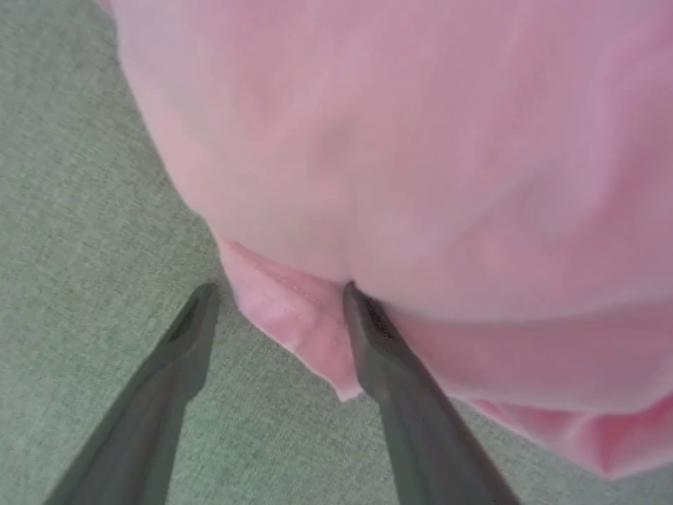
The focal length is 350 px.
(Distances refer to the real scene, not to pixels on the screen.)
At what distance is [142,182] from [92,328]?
2.12 inches

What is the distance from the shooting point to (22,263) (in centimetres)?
10.9

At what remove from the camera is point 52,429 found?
4.39 inches

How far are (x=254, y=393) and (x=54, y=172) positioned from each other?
104 millimetres

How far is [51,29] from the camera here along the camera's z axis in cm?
10.3

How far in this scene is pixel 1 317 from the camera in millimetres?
109

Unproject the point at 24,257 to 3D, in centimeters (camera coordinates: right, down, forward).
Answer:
(-11.2, 0.2, 10.9)

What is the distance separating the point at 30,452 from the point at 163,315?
76 millimetres

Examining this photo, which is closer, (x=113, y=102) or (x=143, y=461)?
(x=143, y=461)

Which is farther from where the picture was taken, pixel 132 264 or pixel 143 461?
pixel 132 264

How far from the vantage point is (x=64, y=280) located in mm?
109

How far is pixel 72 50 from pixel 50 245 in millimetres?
69

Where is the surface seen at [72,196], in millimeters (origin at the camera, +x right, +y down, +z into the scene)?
(-92, -20, 108)

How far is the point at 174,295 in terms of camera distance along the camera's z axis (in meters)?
0.110

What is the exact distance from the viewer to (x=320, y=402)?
0.381 feet

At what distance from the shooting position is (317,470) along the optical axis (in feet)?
0.389

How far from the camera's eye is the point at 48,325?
0.110m

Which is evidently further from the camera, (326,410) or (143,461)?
(326,410)

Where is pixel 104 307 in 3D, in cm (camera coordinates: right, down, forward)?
(-8.0, 1.9, 11.0)
